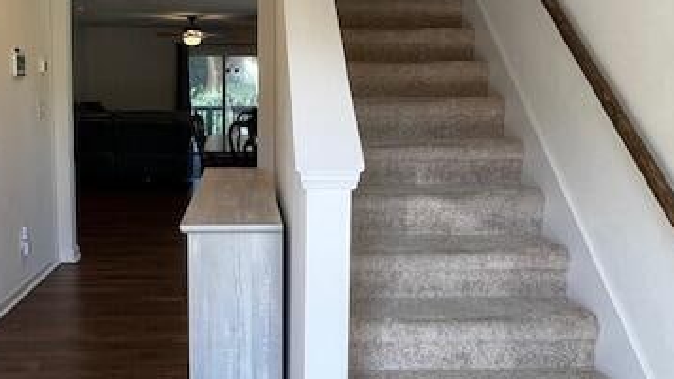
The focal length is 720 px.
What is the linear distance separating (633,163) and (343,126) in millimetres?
952

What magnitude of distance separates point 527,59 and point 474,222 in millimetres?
744

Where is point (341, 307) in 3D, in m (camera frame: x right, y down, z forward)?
(0.01, 0.32, 1.98)

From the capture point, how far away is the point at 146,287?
456 centimetres

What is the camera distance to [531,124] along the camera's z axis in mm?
3106

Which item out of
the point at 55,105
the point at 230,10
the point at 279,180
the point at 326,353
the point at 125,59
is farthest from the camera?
the point at 125,59

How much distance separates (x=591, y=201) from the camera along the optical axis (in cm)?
261

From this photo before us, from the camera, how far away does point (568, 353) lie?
8.54 feet

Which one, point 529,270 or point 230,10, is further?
point 230,10

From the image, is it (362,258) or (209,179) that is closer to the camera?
(362,258)

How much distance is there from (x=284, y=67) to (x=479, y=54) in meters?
1.48

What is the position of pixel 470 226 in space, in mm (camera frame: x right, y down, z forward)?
(545, 149, 3030)

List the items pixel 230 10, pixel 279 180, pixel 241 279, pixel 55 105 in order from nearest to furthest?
pixel 241 279 < pixel 279 180 < pixel 55 105 < pixel 230 10

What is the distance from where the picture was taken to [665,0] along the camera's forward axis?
83.6 inches

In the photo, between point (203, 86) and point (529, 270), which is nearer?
point (529, 270)

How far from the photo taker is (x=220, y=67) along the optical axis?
1318 centimetres

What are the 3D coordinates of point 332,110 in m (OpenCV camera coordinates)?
(-0.02, -0.23, 2.07)

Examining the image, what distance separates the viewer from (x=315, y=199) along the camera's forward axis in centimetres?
190

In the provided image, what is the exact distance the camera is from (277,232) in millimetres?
2590

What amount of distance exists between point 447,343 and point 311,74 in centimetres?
107

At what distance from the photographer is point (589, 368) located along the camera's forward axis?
8.55 feet

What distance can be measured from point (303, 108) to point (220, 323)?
97 centimetres

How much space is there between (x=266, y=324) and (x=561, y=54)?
4.97 feet
